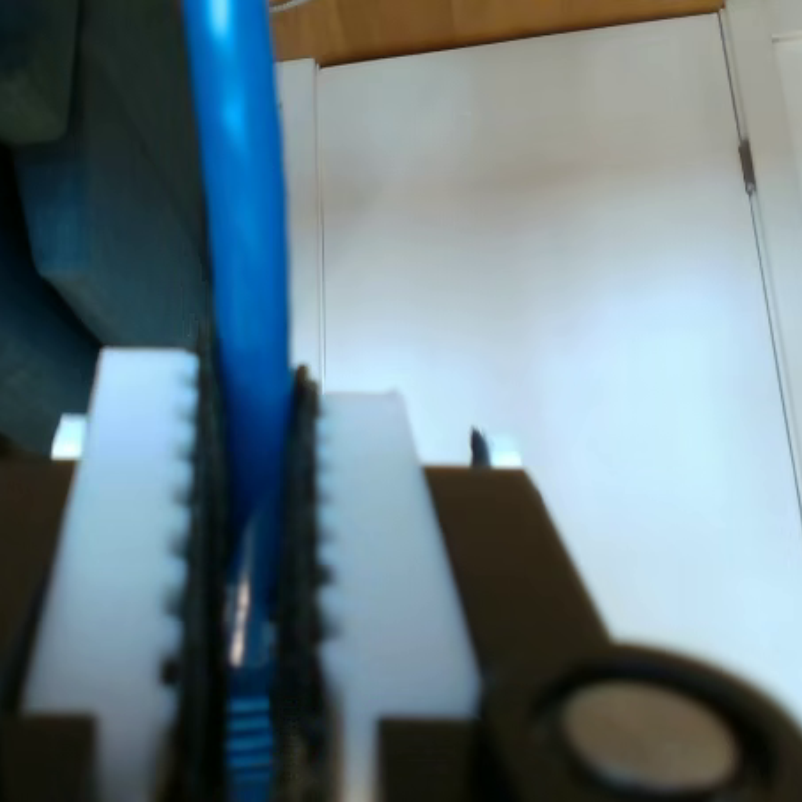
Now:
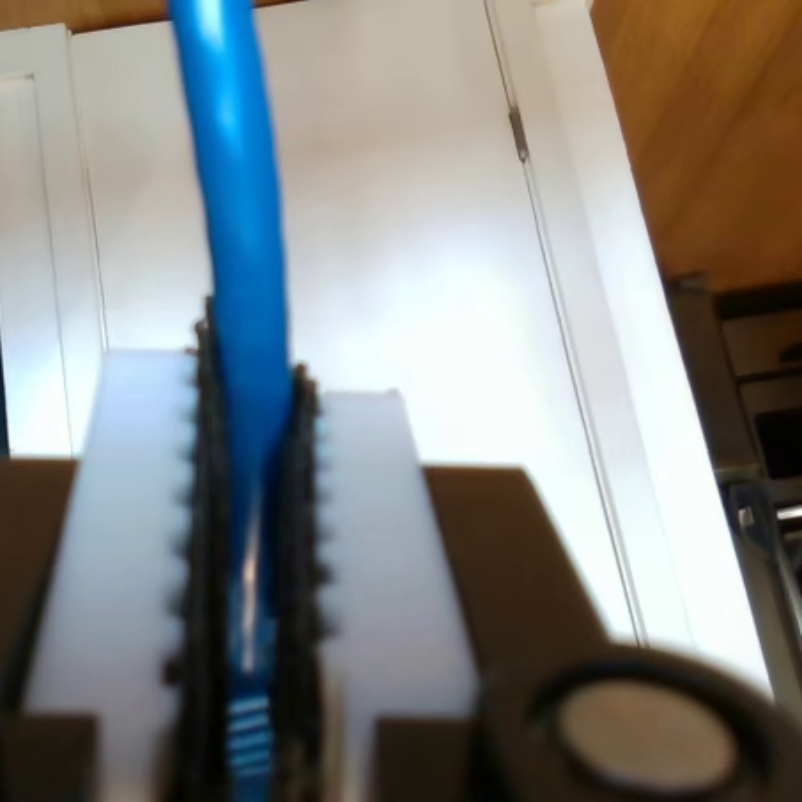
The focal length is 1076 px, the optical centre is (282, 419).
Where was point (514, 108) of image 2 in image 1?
[744, 142]
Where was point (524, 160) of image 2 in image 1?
[751, 193]
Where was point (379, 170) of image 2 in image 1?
[600, 201]
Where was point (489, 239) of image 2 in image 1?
[707, 273]
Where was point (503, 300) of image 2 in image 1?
[716, 333]
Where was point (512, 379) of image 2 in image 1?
[718, 412]
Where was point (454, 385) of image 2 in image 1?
[656, 413]
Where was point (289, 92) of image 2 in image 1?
[517, 124]
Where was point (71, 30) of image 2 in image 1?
[320, 64]
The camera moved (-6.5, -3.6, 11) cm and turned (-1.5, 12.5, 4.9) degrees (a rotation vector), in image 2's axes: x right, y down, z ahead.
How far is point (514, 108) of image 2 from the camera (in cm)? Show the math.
Same point in image 1: (744, 142)
Lens distortion: small
With the camera's turn undone = (744, 142) rotated by (1.5, -12.5, -4.9) degrees = (464, 103)
Disparity in x = 464 - 514 = -50 px
Pixels from centre = 464 - 282 = 182 px
Depth = (focal length × move right - pixels from centre × move ahead) / disparity = (1076 × (-6.5) - 182 × 11) / (-50) = (-6994 - 2002) / (-50) = -8996 / (-50) = 179.9 cm
